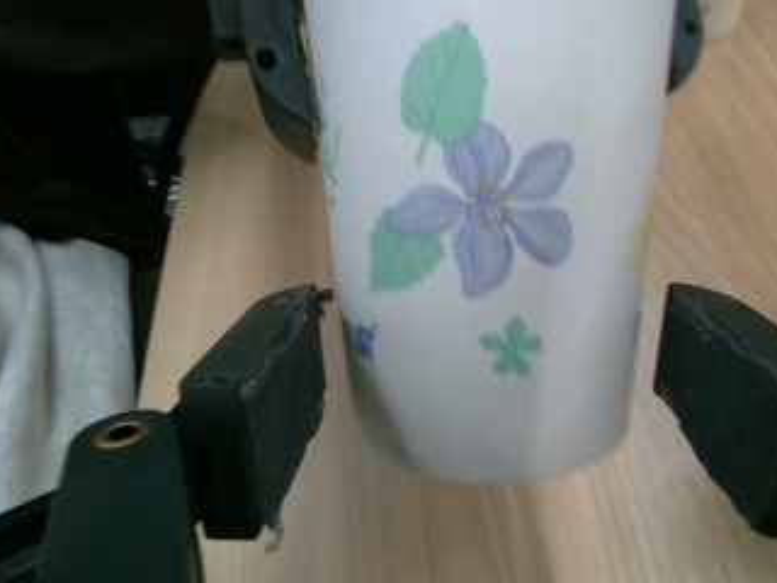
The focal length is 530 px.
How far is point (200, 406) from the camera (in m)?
0.068
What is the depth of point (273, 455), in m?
0.077
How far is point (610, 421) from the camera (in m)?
0.109
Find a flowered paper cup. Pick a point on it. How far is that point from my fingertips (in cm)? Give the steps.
Where the fingertips would meet: pixel (489, 321), depth ≈ 11.2 cm
Flowered paper cup: pixel (489, 100), depth ≈ 7.2 cm
Forward = object depth − fingertip depth = 7.2 − 11.2 = -4.0 cm
Right of the fingertips ≈ -0.3 cm
Down from the fingertips ≈ -3.3 cm
Straight-line distance = √(forward² + right² + down²) = √((-4.0)² + (-0.3)² + (-3.3)²) = 5.2 cm
